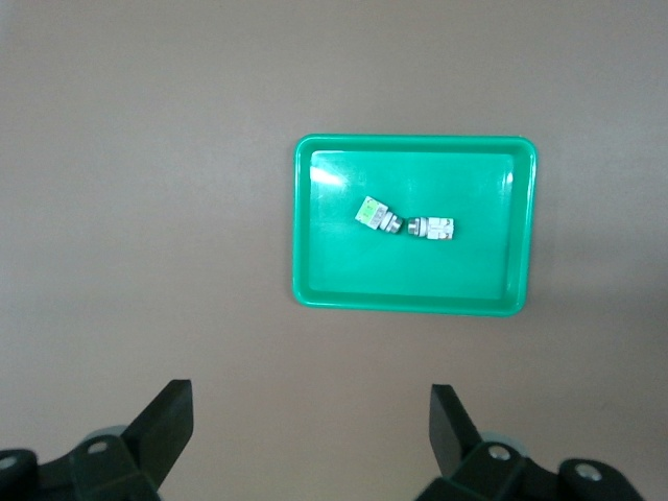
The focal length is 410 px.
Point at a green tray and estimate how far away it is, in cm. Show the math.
Position in the image: (476, 180)
Opposite edges: (293, 223), (530, 226)
Span in the image = √((530 - 293)² + (226 - 223)²) = 237 px
Real span ≈ 33.7 cm
Distance from the camera = focal length × real span / span in the image = 410 × 33.7 / 237 = 58.3 cm
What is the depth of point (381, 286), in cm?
61.6
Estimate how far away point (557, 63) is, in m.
0.553
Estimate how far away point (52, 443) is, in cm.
71.0
